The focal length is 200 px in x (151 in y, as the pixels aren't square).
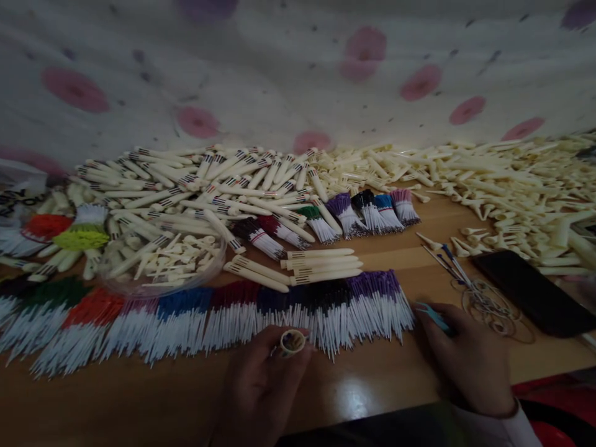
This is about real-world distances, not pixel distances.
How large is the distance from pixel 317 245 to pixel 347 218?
8.9 cm

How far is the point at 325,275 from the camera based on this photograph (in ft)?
1.027

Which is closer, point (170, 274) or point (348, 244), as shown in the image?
point (170, 274)

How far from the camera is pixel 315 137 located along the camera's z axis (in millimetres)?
466

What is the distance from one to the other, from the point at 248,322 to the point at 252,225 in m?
0.196

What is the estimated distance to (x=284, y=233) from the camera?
1.177ft

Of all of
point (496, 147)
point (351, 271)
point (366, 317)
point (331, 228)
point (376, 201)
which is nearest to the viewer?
point (366, 317)

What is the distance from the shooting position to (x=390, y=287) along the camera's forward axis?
0.299 m

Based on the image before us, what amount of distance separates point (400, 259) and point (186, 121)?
0.533m

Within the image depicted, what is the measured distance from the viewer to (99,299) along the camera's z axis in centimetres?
30.2

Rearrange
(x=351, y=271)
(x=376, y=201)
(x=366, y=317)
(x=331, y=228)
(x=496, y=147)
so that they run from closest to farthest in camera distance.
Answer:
(x=366, y=317)
(x=351, y=271)
(x=331, y=228)
(x=376, y=201)
(x=496, y=147)

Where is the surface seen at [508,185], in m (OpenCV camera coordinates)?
(0.455, -0.109, 0.422)

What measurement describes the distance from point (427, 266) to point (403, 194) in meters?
0.192

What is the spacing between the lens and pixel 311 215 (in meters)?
0.378

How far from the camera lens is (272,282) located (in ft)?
1.015

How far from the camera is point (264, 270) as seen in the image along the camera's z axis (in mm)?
322

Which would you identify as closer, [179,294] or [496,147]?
[179,294]

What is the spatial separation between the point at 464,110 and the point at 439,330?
24.51 inches

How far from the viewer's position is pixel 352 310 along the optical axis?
28.4cm

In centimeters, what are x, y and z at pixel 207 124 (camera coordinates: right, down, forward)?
(-18.2, -26.6, 39.9)

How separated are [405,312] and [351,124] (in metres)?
0.509

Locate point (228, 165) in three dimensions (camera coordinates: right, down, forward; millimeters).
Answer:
(-146, -162, 413)

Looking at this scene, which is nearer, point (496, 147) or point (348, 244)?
point (348, 244)
